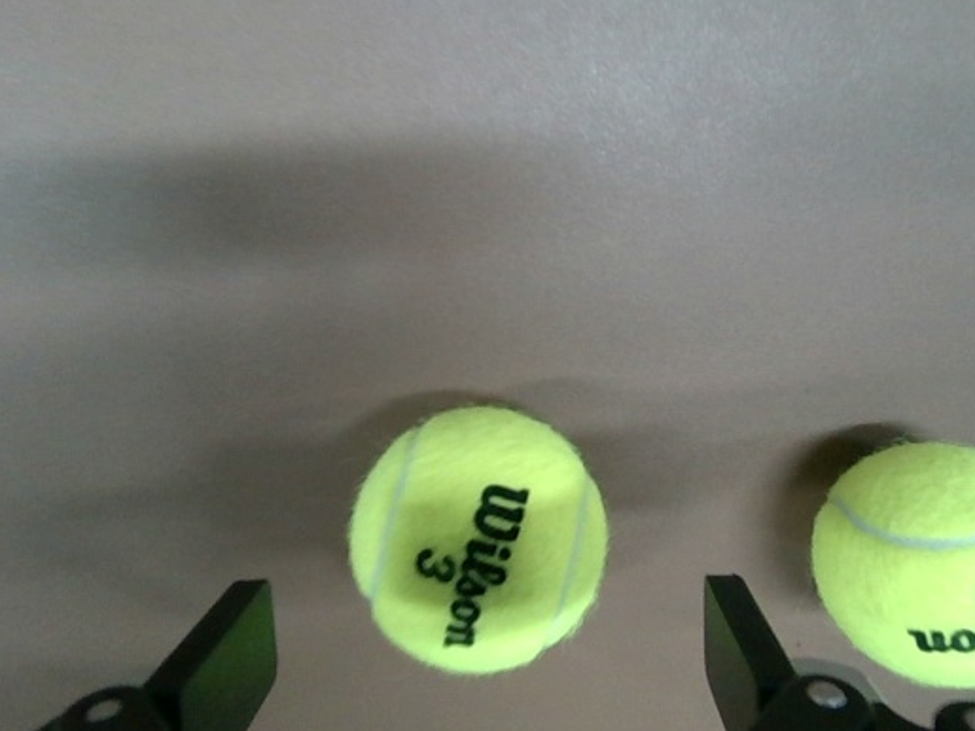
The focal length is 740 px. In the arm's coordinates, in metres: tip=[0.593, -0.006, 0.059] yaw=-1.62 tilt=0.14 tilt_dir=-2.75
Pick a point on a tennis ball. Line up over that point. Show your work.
Tennis ball: at (478, 525)
Going straight down, the gripper lands at: (489, 592)
Gap right in the picture: about -0.002 m
Gap up in the picture: about 0.015 m
Picture right, in the arm's axes = (cos(yaw), sin(yaw)) = (cos(-1.62), sin(-1.62)) = (-0.049, -0.999)
Picture up, in the arm's axes = (-sin(yaw), cos(yaw)) = (0.999, -0.049)
Move = gap right * picture right + gap up * picture up = -0.002 * (-0.049, -0.999) + 0.015 * (0.999, -0.049) = (0.015, 0.001) m
New position = tip + move = (0.593, -0.006) + (0.015, 0.001) = (0.608, -0.005) m
Length of the move = sqrt(0.015^2 + 0.001^2) = 0.015 m
Lined up already (within 0.02 m)? 0.015 < 0.02, so yes
